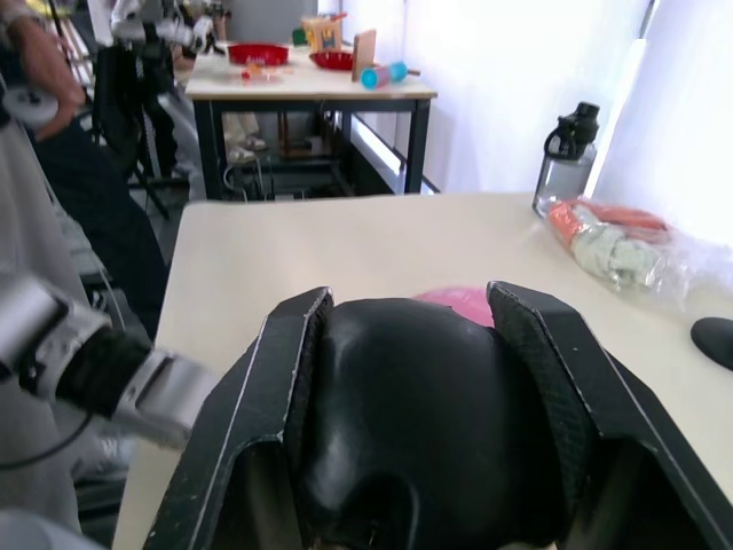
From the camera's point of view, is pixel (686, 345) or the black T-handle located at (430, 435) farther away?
Pixel (686, 345)
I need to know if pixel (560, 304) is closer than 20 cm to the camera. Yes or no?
Yes
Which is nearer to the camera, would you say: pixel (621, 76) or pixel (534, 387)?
Pixel (534, 387)
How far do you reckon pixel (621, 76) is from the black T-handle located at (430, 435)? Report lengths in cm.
104.8 cm
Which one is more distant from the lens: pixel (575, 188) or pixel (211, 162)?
Pixel (211, 162)
